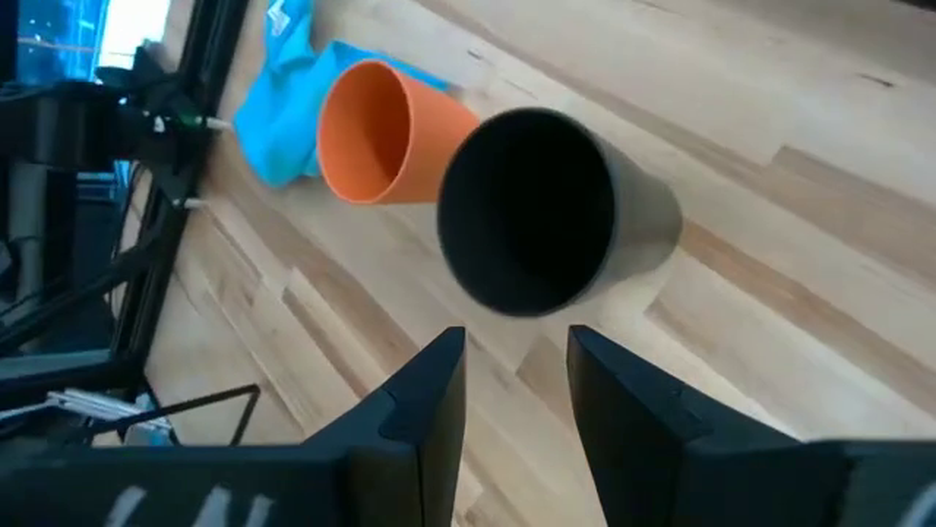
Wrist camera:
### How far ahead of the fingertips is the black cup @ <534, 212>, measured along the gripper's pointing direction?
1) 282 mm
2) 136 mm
2) 136 mm

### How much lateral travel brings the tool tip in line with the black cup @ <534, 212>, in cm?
1.8 cm to the right

